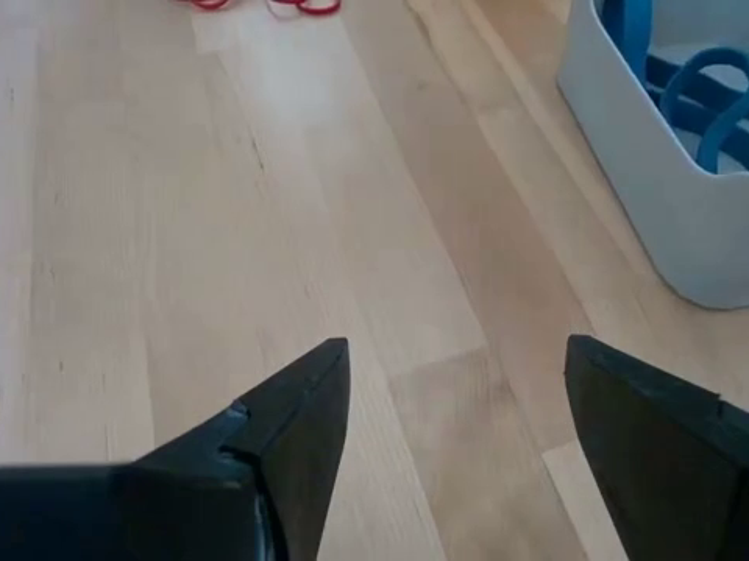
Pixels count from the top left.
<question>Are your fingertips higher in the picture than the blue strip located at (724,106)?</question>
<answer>no</answer>
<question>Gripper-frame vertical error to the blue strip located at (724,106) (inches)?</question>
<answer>1.9in up</answer>
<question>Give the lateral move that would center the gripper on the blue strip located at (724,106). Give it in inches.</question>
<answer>6.6in right</answer>
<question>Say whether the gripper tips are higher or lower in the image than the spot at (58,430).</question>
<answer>higher</answer>
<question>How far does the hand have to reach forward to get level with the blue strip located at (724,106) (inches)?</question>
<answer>7.9in</answer>
